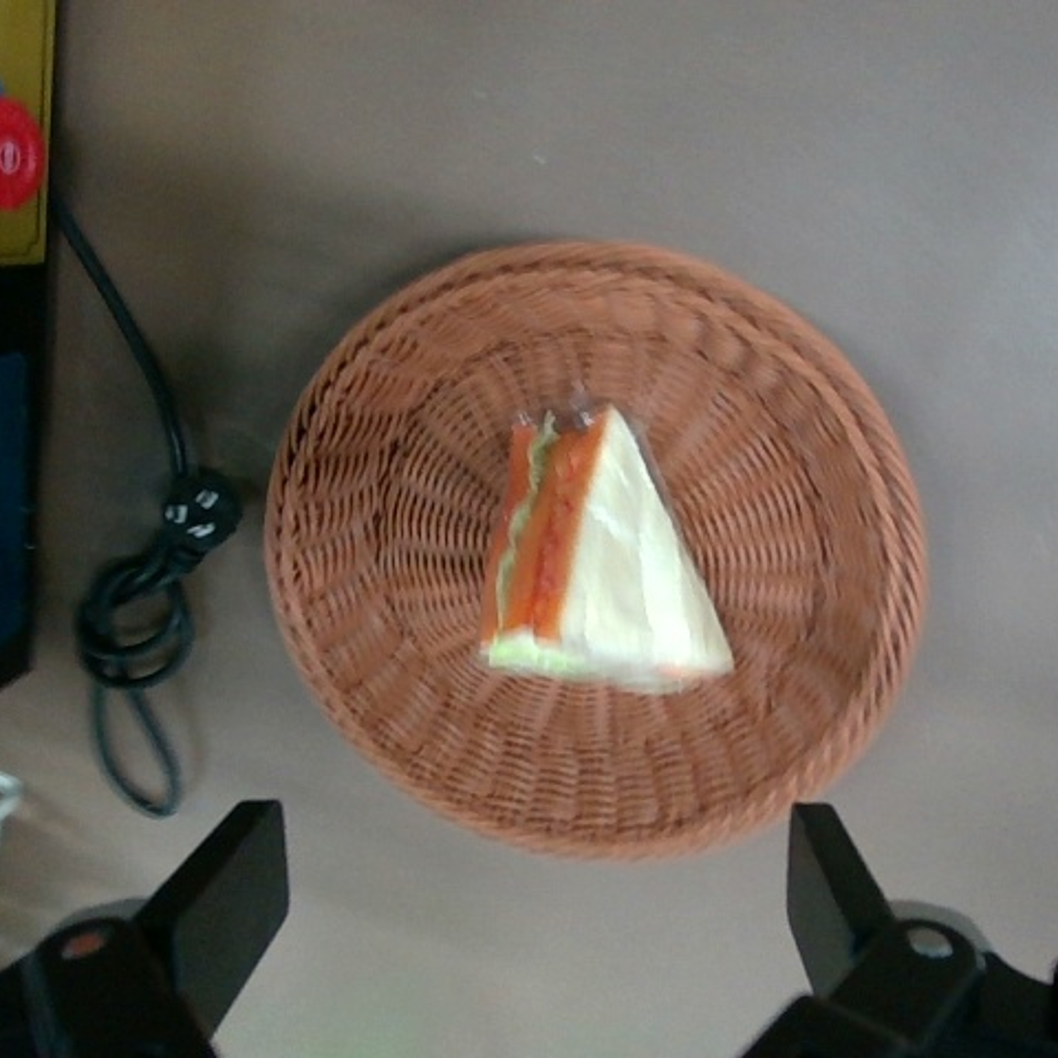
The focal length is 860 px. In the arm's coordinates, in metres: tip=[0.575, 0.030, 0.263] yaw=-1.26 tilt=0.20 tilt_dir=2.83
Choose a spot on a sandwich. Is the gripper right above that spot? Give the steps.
Sandwich: pixel (607, 563)
Going straight down, the gripper lands at: (628, 521)
Offset right in the image ≈ -0.007 m
Offset up in the image ≈ -0.011 m
Image right, in the arm's axes = (cos(yaw), sin(yaw)) = (cos(-1.26), sin(-1.26)) = (0.306, -0.952)
Image up, in the arm's axes = (-sin(yaw), cos(yaw)) = (0.952, 0.306)
Move = offset right × image right + offset up × image up = -0.007 × (0.306, -0.952) + (-0.011) × (0.952, 0.306) = (-0.013, 0.003) m
New position = tip + move = (0.575, 0.030) + (-0.013, 0.003) = (0.562, 0.033) m
Distance to move = √((-0.013)² + 0.003²) = 0.013 m
Lined up (within 0.02 m)? 0.013 < 0.02, so yes
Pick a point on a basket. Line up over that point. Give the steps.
Basket: pixel (779, 422)
Going straight down, the gripper lands at: (628, 521)
Offset right in the image ≈ 0.063 m
Offset up in the image ≈ 0.029 m
Image right, in the arm's axes = (cos(yaw), sin(yaw)) = (cos(-1.26), sin(-1.26)) = (0.306, -0.952)
Image up, in the arm's axes = (-sin(yaw), cos(yaw)) = (0.952, 0.306)
Move = offset right × image right + offset up × image up = 0.063 × (0.306, -0.952) + 0.029 × (0.952, 0.306) = (0.047, -0.051) m
New position = tip + move = (0.575, 0.030) + (0.047, -0.051) = (0.622, -0.021) m
Distance to move = √(0.047² + (-0.051)²) = 0.069 m
Lined up before the move (within 0.02 m)? 0.069 ≥ 0.02, so no
